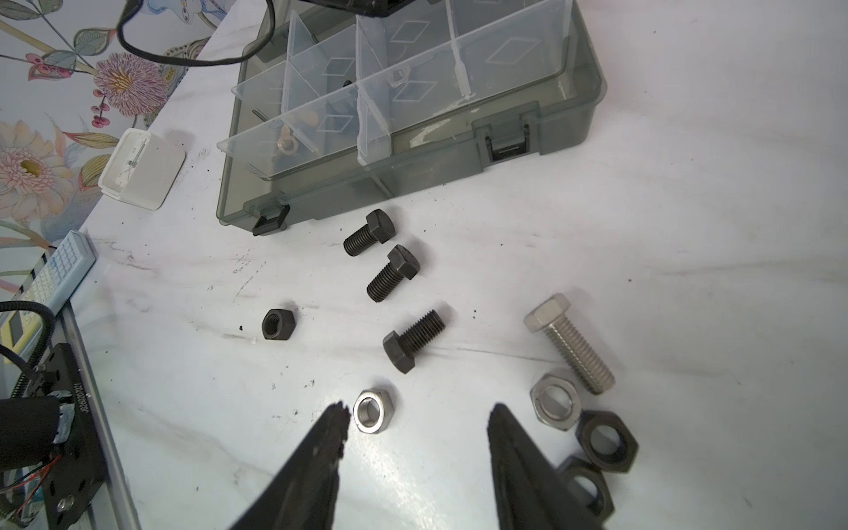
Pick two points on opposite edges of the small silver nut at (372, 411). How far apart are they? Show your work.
Physical size: about 2.7 cm
Opposite edges: (353, 411), (393, 411)
Size in the image = 393 - 353 = 40 px
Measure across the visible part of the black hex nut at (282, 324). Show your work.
Physical size: about 2.9 cm
Opposite edges: (262, 324), (296, 324)
Size in the image = 296 - 262 = 34 px
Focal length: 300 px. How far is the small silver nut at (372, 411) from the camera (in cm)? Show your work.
Depth = focal length * physical size / size in the image = 300 * 2.7 / 40 = 20.2 cm
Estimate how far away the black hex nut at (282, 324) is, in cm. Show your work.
Depth = focal length * physical size / size in the image = 300 * 2.9 / 34 = 25.6 cm
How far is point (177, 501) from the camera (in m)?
0.248
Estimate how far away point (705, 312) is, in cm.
15.5
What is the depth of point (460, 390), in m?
0.189
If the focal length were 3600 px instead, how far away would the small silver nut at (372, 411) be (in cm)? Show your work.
Depth = focal length * physical size / size in the image = 3600 * 2.7 / 40 = 243.0 cm
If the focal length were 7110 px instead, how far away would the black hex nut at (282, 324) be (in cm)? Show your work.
Depth = focal length * physical size / size in the image = 7110 * 2.9 / 34 = 606.4 cm
